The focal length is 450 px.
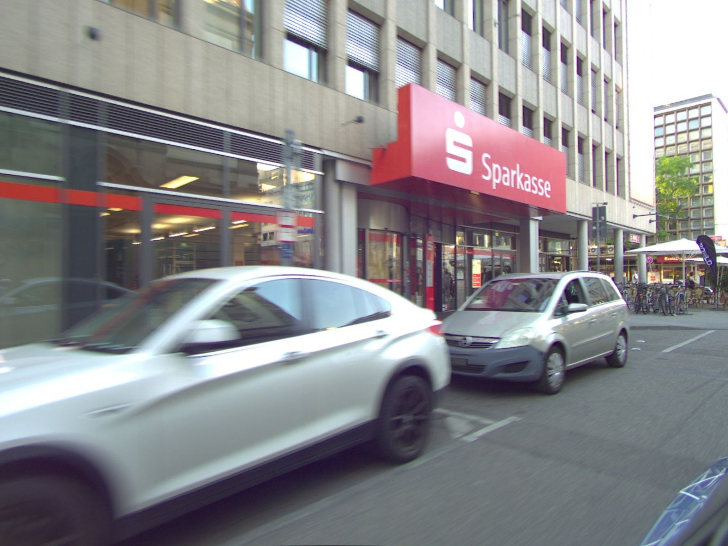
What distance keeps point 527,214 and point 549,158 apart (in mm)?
2639

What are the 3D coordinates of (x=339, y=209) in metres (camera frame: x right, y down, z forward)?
(-0.57, -1.36, 10.08)

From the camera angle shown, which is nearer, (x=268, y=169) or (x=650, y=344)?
(x=268, y=169)

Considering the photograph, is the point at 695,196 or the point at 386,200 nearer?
the point at 386,200

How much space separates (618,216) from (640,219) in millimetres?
3693

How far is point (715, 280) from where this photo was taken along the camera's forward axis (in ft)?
83.3

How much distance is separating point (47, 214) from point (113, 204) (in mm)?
1009

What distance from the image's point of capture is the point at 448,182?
10.7 meters

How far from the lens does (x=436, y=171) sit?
10.4 m

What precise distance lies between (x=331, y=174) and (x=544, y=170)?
772cm

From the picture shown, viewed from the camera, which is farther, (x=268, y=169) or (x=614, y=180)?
(x=614, y=180)

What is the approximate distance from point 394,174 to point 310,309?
669 cm

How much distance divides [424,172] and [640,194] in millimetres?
20815

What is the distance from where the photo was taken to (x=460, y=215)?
16376 mm

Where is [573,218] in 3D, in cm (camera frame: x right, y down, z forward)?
(956, -241, 2150)

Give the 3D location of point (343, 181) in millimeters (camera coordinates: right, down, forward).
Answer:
(-472, -1994, 10227)

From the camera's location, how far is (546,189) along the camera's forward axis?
1454 cm

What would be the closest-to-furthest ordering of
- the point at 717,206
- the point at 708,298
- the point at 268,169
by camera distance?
the point at 268,169
the point at 708,298
the point at 717,206

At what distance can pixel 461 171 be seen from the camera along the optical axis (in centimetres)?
1111

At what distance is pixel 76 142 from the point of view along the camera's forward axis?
6.22 meters

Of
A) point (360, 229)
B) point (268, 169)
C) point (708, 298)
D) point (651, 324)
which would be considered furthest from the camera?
point (708, 298)

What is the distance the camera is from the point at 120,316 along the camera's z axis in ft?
11.5

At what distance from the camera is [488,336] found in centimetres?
605
